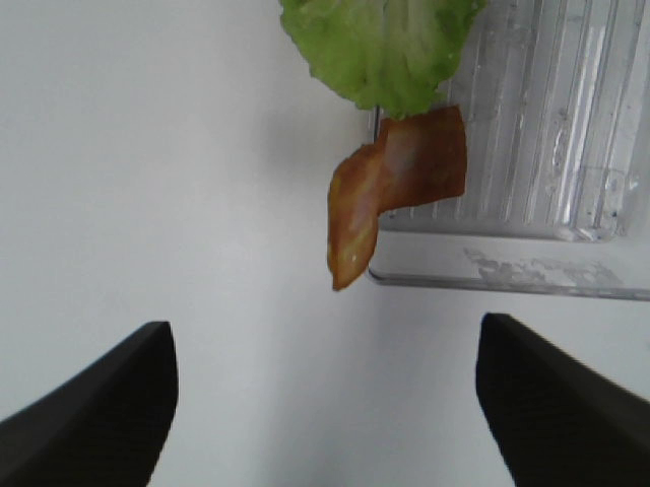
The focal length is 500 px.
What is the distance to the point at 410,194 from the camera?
0.787 ft

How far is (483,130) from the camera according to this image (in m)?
0.237

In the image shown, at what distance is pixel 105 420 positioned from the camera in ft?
0.279

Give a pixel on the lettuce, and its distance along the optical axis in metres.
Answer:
(381, 46), 0.178 metres

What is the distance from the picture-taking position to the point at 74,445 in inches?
2.94

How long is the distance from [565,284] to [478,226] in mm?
53

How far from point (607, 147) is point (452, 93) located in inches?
3.07

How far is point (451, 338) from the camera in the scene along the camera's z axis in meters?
0.267

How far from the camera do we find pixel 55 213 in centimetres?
25.3

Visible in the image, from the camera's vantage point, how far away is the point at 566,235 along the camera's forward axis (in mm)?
250

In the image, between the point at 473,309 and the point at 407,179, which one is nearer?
the point at 407,179

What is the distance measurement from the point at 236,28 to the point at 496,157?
0.135m

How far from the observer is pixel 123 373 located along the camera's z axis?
9.2 centimetres

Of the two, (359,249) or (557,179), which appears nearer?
(359,249)

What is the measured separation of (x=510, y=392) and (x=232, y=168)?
0.175m

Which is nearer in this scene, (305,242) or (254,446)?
(305,242)

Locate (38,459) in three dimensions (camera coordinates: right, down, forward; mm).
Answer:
(-37, 31, 66)

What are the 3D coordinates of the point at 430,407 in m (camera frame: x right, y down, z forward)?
(0.059, 0.103, 0.278)
